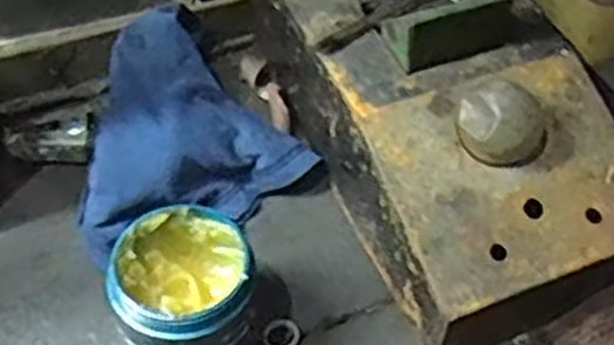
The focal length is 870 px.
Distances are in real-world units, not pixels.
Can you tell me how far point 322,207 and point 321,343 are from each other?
0.374ft

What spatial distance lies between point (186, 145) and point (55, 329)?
160 millimetres

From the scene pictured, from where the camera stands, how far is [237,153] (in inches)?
26.27

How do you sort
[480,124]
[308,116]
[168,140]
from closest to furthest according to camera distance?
[480,124]
[168,140]
[308,116]

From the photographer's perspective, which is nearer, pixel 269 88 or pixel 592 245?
pixel 592 245

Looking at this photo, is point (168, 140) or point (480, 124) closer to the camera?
point (480, 124)

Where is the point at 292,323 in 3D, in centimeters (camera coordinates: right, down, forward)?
(-1.0, 10.8, 62.8)

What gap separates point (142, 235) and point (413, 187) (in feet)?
0.595

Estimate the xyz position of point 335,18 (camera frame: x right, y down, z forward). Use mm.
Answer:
(21, -117, 654)

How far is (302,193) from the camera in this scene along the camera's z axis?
69.5 cm

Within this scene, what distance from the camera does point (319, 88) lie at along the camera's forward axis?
65.8cm

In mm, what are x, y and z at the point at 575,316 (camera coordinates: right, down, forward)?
(193, 103, 627)

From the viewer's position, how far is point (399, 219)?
1.916ft

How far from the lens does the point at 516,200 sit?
594 mm

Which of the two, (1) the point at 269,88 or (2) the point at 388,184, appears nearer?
(2) the point at 388,184

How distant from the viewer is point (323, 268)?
2.166 ft

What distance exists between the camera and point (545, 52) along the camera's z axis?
63.7 centimetres

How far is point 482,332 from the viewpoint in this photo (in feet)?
2.147

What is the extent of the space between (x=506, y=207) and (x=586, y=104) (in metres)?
0.107

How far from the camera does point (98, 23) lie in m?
0.752

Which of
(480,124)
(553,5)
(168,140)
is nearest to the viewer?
(480,124)

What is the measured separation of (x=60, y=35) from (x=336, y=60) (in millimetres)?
274

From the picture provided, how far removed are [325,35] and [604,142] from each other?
0.709ft
